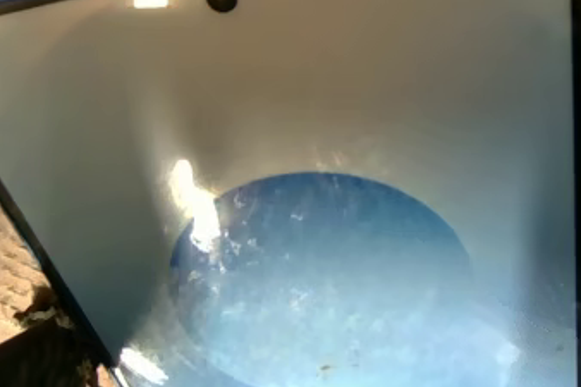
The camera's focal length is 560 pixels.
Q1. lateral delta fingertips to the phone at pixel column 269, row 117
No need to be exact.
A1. That's 0.01 m to the left.

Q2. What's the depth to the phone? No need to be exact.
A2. Maybe 0.07 m.

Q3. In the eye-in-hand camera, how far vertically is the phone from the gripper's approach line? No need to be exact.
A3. That's 0.05 m up, gripper frame.

